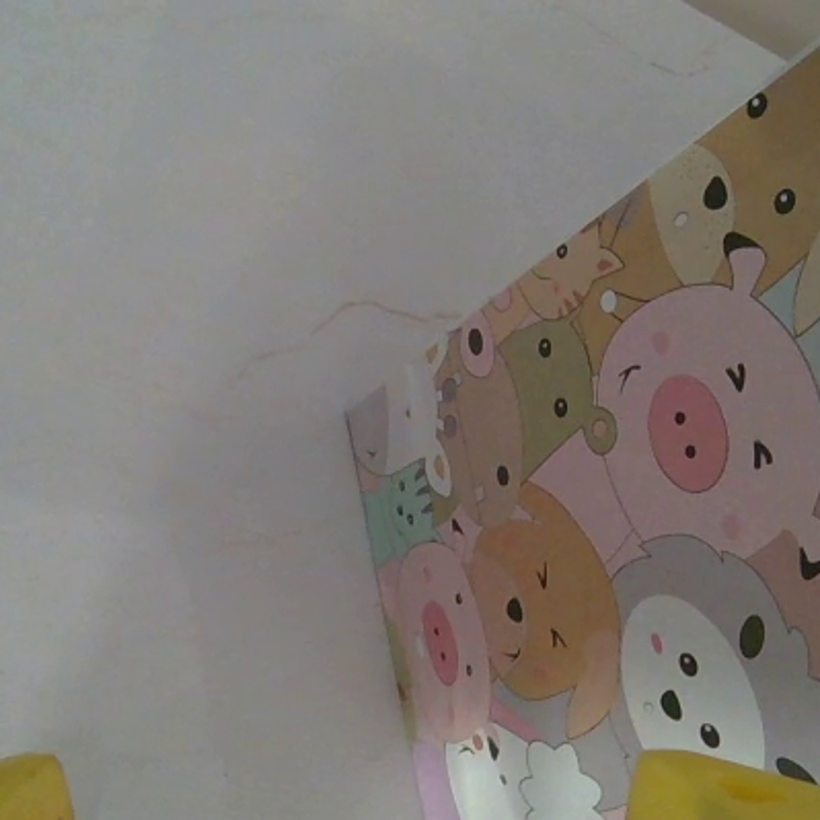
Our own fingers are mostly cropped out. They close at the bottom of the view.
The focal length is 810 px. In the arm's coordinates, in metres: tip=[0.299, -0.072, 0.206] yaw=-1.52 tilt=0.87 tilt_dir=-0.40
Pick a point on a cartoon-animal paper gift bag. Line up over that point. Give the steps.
Cartoon-animal paper gift bag: pixel (679, 502)
Spot straight below the gripper: (80, 768)
Offset right in the picture ≈ 0.104 m
Offset up in the picture ≈ 0.058 m
Picture right, in the arm's axes = (cos(yaw), sin(yaw)) = (cos(-1.52), sin(-1.52)) = (0.051, -0.999)
Picture up, in the arm's axes = (-sin(yaw), cos(yaw)) = (0.999, 0.051)
Move = offset right * picture right + offset up * picture up = 0.104 * (0.051, -0.999) + 0.058 * (0.999, 0.051) = (0.063, -0.101) m
Target = tip + move = (0.299, -0.072) + (0.063, -0.101) = (0.362, -0.173) m
Length of the move = sqrt(0.063^2 + (-0.101)^2) = 0.119 m
Lined up before moving (within 0.02 m)? 0.119 >= 0.02, so no
